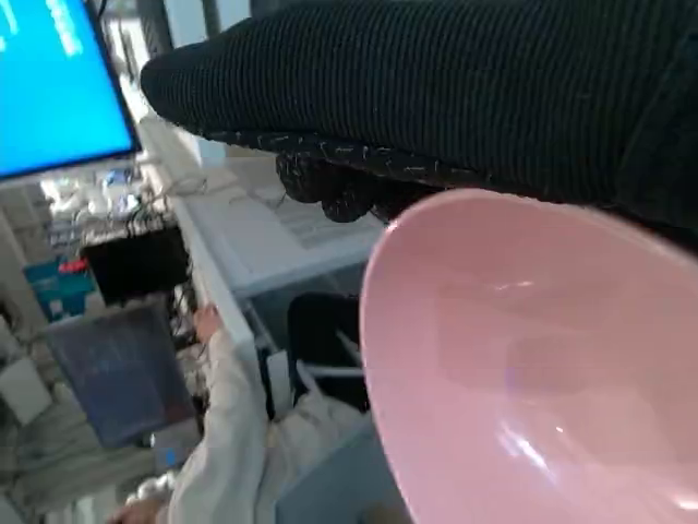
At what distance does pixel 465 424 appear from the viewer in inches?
6.22

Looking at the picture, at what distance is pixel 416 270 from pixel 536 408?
0.218ft

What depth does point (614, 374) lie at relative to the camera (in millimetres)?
123

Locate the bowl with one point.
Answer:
(524, 361)

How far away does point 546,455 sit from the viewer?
0.483 feet

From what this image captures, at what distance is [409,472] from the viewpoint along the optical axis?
0.534 ft

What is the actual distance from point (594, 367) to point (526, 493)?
0.053 m

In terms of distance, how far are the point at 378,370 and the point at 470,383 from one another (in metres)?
0.033

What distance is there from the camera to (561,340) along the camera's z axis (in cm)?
13.2

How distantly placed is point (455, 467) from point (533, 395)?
0.039m

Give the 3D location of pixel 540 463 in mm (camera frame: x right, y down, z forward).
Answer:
(65, 69, 148)

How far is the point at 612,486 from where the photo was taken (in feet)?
0.426

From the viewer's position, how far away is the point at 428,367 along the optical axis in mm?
154

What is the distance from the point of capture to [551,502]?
142 millimetres

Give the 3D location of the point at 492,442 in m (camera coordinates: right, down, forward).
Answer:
(0.052, 0.065, 0.156)

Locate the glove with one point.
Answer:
(458, 88)
